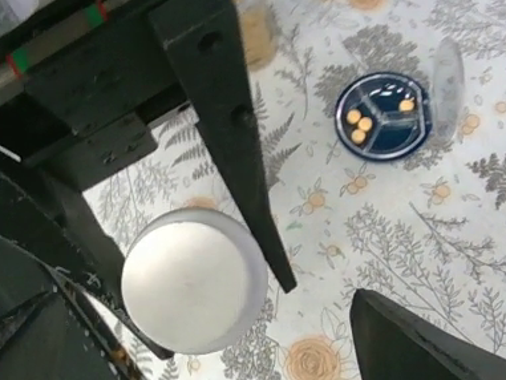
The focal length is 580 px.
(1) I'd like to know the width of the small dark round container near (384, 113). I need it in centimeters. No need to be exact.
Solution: 7 cm
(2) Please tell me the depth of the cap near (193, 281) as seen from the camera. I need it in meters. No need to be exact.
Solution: The camera is 0.17 m from the cap near (193, 281).
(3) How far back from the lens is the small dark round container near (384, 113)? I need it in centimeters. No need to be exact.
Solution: The small dark round container near (384, 113) sits about 45 cm away.
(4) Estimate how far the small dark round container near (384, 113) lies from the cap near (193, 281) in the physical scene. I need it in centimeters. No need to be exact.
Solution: Best guess: 33 cm.
